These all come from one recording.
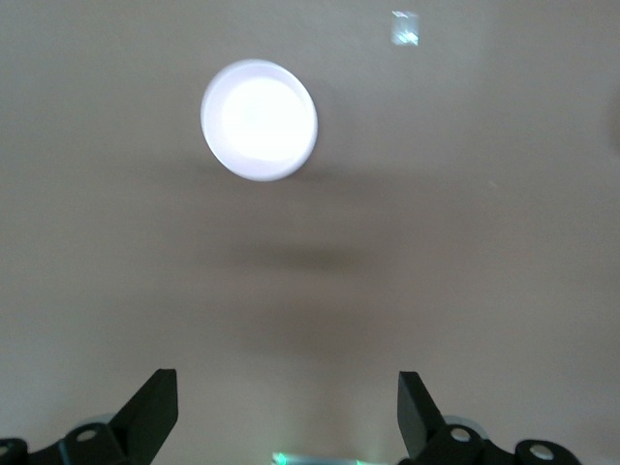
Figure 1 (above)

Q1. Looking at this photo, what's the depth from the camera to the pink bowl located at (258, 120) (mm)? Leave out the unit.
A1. 434

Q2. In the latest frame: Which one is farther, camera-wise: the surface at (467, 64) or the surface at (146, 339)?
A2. surface at (146, 339)

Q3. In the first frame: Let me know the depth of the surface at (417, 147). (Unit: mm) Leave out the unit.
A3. 445

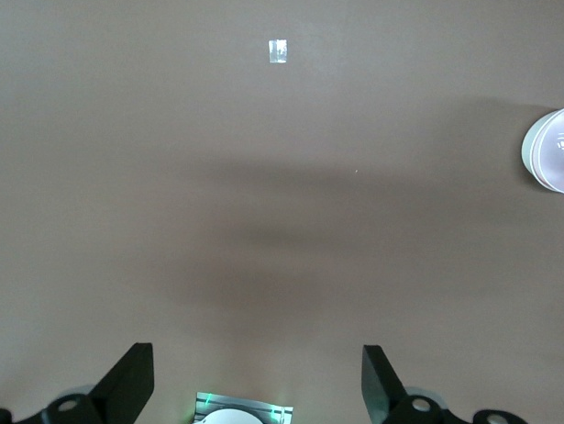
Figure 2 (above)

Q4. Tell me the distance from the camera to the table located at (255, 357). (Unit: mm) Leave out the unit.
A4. 677

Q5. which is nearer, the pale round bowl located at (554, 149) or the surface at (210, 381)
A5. pale round bowl located at (554, 149)

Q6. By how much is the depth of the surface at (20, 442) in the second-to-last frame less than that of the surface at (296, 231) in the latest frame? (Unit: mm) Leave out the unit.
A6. 488

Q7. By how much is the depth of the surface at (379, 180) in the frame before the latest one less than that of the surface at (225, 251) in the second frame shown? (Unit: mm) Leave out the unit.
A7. 151

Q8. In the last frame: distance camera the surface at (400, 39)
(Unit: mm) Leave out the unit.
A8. 488

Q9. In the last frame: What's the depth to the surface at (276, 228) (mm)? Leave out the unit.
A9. 590

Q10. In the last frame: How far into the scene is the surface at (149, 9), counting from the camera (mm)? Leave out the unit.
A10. 503

